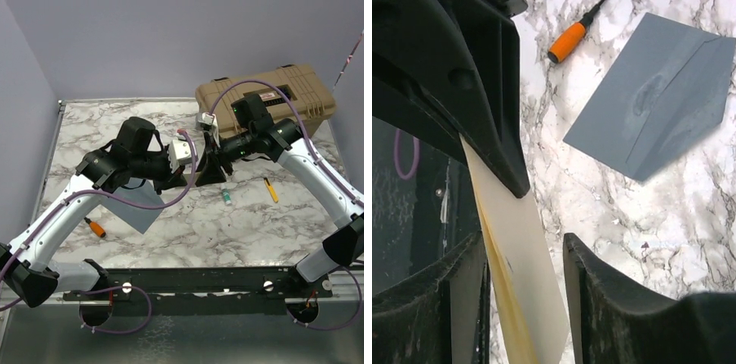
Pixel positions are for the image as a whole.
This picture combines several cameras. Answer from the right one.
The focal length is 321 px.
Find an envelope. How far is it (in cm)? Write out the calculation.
Position in the image: (655, 90)
Opposite edges: (615, 169), (706, 32)
Size in the image = √((706 - 615)² + (169 - 32)²) = 164 px
True size ≈ 22.0 cm
Depth = focal length × true size / size in the image = 321 × 22.0 / 164 = 43.1 cm
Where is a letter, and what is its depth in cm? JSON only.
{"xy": [520, 269], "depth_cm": 13.4}
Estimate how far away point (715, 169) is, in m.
0.382
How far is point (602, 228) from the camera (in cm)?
41.2
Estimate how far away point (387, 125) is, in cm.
57.8
